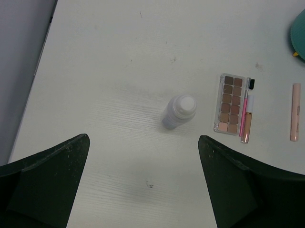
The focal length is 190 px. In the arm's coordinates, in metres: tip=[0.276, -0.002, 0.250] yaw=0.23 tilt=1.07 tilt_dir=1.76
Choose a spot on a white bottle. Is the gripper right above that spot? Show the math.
White bottle: at (178, 111)
Where the gripper would land: (140, 146)
Offset right in the image ≈ 0.048 m
Offset up in the image ≈ 0.042 m
Image right, in the arm's axes = (cos(yaw), sin(yaw)) = (cos(0.23), sin(0.23)) = (0.974, 0.228)
Image up, in the arm's axes = (-sin(yaw), cos(yaw)) = (-0.228, 0.974)
Move = offset right * image right + offset up * image up = 0.048 * (0.974, 0.228) + 0.042 * (-0.228, 0.974) = (0.037, 0.052) m
New position = tip + move = (0.276, -0.002) + (0.037, 0.052) = (0.313, 0.050) m
Length of the move = sqrt(0.037^2 + 0.052^2) = 0.064 m
Lined up (within 0.02 m)? 0.064 >= 0.02, so no
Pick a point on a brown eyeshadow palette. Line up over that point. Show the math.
Brown eyeshadow palette: at (231, 108)
Where the gripper would land: (140, 146)
Offset right in the image ≈ 0.196 m
Offset up in the image ≈ 0.081 m
Image right, in the arm's axes = (cos(yaw), sin(yaw)) = (cos(0.23), sin(0.23)) = (0.974, 0.228)
Image up, in the arm's axes = (-sin(yaw), cos(yaw)) = (-0.228, 0.974)
Move = offset right * image right + offset up * image up = 0.196 * (0.974, 0.228) + 0.081 * (-0.228, 0.974) = (0.172, 0.124) m
New position = tip + move = (0.276, -0.002) + (0.172, 0.124) = (0.448, 0.122) m
Length of the move = sqrt(0.172^2 + 0.124^2) = 0.212 m
Lined up before moving (within 0.02 m)? 0.212 >= 0.02, so no
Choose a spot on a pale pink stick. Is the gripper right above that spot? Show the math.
Pale pink stick: at (295, 111)
Where the gripper would land: (140, 146)
Offset right in the image ≈ 0.340 m
Offset up in the image ≈ 0.075 m
Image right, in the arm's axes = (cos(yaw), sin(yaw)) = (cos(0.23), sin(0.23)) = (0.974, 0.228)
Image up, in the arm's axes = (-sin(yaw), cos(yaw)) = (-0.228, 0.974)
Move = offset right * image right + offset up * image up = 0.340 * (0.974, 0.228) + 0.075 * (-0.228, 0.974) = (0.314, 0.151) m
New position = tip + move = (0.276, -0.002) + (0.314, 0.151) = (0.590, 0.149) m
Length of the move = sqrt(0.314^2 + 0.151^2) = 0.348 m
Lined up (within 0.02 m)? 0.348 >= 0.02, so no
